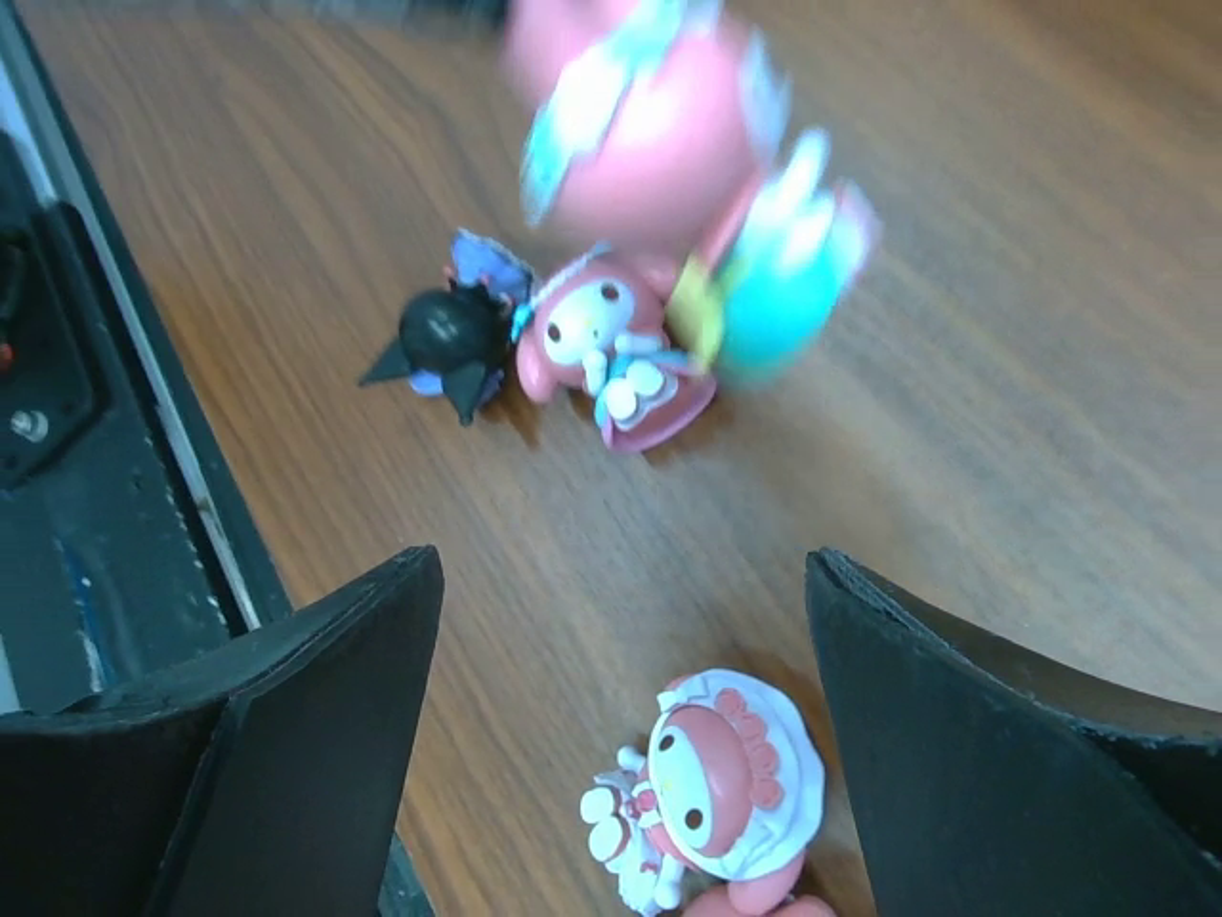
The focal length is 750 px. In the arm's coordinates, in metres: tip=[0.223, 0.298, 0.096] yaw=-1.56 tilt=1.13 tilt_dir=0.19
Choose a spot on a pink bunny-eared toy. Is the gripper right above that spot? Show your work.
Pink bunny-eared toy: pixel (722, 793)
Going straight down, the gripper lands at: (720, 587)
Error right in the image ~ 0.008 m
Error up in the image ~ -0.050 m
Image right, in the arm's axes = (cos(yaw), sin(yaw)) = (cos(-1.56), sin(-1.56)) = (0.011, -1.000)
Image up, in the arm's axes = (-sin(yaw), cos(yaw)) = (1.000, 0.011)
Move = error right * image right + error up * image up = 0.008 * (0.011, -1.000) + (-0.050) * (1.000, 0.011) = (-0.050, -0.009) m
Goal = tip + move = (0.223, 0.298) + (-0.050, -0.009) = (0.173, 0.289) m
Distance to move = sqrt((-0.050)**2 + (-0.009)**2) = 0.051 m
Lined up (within 0.02 m)? 0.051 >= 0.02, so no
